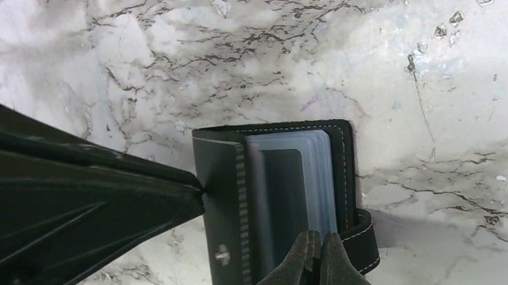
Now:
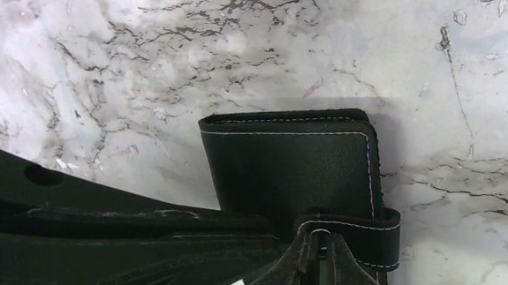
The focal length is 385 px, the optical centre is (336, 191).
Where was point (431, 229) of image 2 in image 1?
[402, 227]
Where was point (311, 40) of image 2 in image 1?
[310, 65]
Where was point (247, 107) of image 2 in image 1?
[254, 119]
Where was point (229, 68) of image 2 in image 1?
[243, 87]
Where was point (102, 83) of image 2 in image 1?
[135, 101]
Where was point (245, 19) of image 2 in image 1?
[260, 49]
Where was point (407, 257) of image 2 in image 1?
[382, 255]
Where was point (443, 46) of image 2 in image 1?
[410, 69]
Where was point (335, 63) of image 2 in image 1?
[327, 82]
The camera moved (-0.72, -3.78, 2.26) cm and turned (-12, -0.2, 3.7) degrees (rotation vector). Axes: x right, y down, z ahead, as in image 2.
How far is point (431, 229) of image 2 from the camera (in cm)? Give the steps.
In image 1: (402, 227)
Lens distortion: small
With the camera's turn undone = (402, 227) rotated by (12, 0.2, -3.7) degrees = (403, 142)
Disparity in y = 142 - 229 = -87 px
Pixels from centre = 142 - 191 = -49 px
Depth = (focal length * move down - pixels from centre * move ahead) / disparity = (385 * (-3.78) - (-49) * 2.26) / (-87) = (-1455.3 - (-110.74)) / (-87) = -1344.56 / (-87) = 15.5 cm
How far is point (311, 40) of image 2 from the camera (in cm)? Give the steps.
In image 1: (310, 65)
Lens distortion: small
With the camera's turn undone = (310, 65) rotated by (12, 0.2, -3.7) degrees = (297, -30)
Disparity in y = -30 - 40 = -70 px
Pixels from centre = -30 - 191 = -221 px
Depth = (focal length * move down - pixels from centre * move ahead) / disparity = (385 * (-3.78) - (-221) * 2.26) / (-70) = (-1455.3 - (-499.46)) / (-70) = -955.84 / (-70) = 13.7 cm
